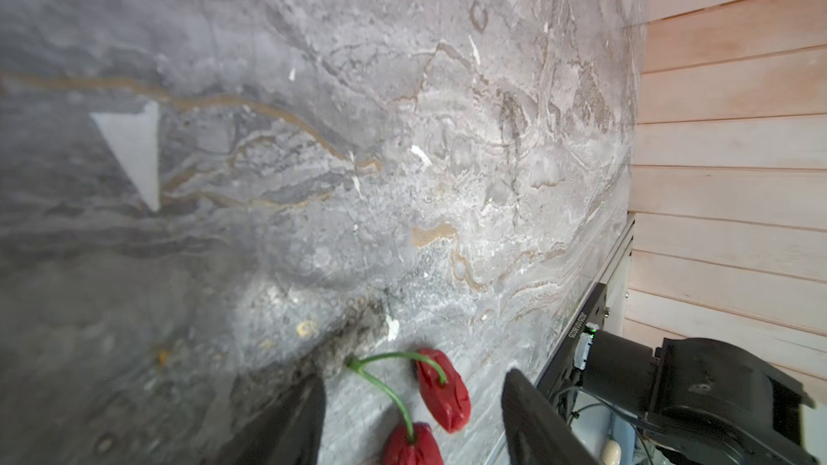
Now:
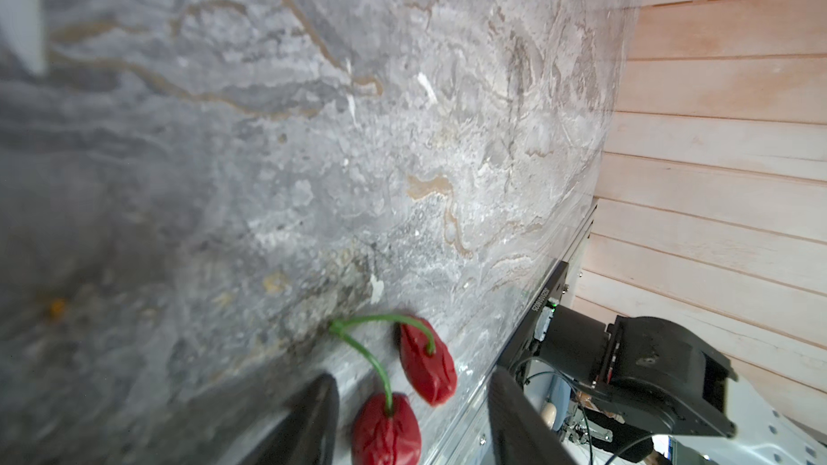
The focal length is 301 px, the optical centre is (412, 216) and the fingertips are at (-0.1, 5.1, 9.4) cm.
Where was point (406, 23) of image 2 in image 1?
[396, 112]
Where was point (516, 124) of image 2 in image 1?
[516, 164]
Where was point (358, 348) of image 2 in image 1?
[374, 382]
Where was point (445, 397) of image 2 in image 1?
[460, 425]
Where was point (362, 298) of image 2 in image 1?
[380, 336]
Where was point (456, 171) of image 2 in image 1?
[458, 216]
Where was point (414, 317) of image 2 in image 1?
[426, 352]
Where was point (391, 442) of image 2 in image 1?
out of view
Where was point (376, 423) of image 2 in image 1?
[399, 451]
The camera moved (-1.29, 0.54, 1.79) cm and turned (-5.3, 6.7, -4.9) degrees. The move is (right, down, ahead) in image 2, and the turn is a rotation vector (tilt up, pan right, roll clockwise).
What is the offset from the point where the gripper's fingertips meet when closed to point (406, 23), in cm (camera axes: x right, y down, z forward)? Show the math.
In image 1: (396, 112)
Lens distortion: small
With the camera's turn undone = (396, 112) rotated by (5.3, -6.7, 4.9) degrees = (370, 76)
Parallax in y = 76 - 23 = 53 px
Pixels from centre = 76 - 216 = -140 px
Depth = (focal length * move down - pixels from centre * move ahead) / parallax = (301 * 0.54 - (-140) * 1.79) / 53 = (162.54 - (-250.6)) / 53 = 413.14 / 53 = 7.8 cm
Right of the camera: about -0.2 cm
Down from the camera: about -4.7 cm
From the fingertips = (right, down, depth) - fingertips = (-0.2, -4.7, 7.8) - (-0.1, 5.1, 9.4) = (-0.1, -9.8, -1.6) cm
Between the fingers? no
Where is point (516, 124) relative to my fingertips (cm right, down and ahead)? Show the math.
In image 1: (516, 164)
Lens distortion: small
With the camera's turn undone = (516, 164) rotated by (5.3, -6.7, 4.9) degrees = (485, 145)
Parallax in x = 485 - 516 = -31 px
Pixels from centre = 485 - 412 = 73 px
Depth = (focal length * move right - pixels from centre * move ahead) / parallax = (301 * (-1.29) - 73 * 1.79) / (-31) = (-388.29 - 130.67) / (-31) = -518.96 / (-31) = 16.7 cm
Right of the camera: about 5.8 cm
Down from the camera: about -4.8 cm
From the fingertips = (right, down, depth) - fingertips = (5.8, -4.8, 16.7) - (-0.1, 5.1, 9.4) = (5.9, -9.9, 7.3) cm
Between the fingers? no
